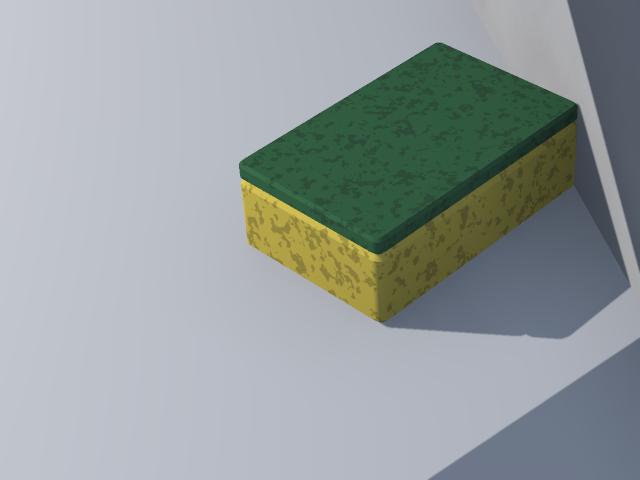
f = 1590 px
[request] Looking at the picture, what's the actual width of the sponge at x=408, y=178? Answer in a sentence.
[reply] The physical width of the sponge at x=408, y=178 comes out to 0.067 meters.
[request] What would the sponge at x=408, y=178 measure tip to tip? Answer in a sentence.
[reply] The true length of the sponge at x=408, y=178, not its pixel size, is 0.099 meters.
